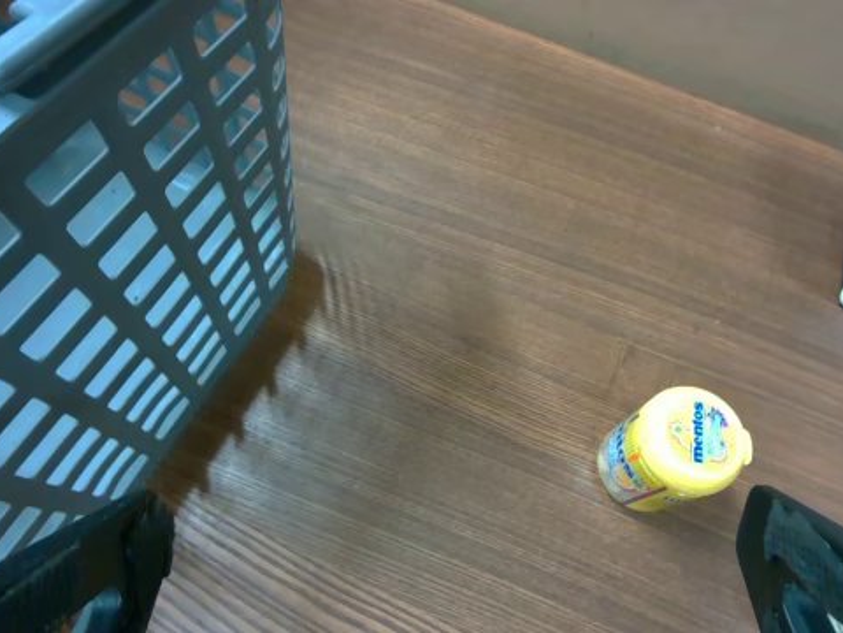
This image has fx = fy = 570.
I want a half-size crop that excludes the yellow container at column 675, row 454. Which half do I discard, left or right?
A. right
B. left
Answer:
A
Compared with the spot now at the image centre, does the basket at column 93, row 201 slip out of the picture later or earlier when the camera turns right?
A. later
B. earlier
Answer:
B
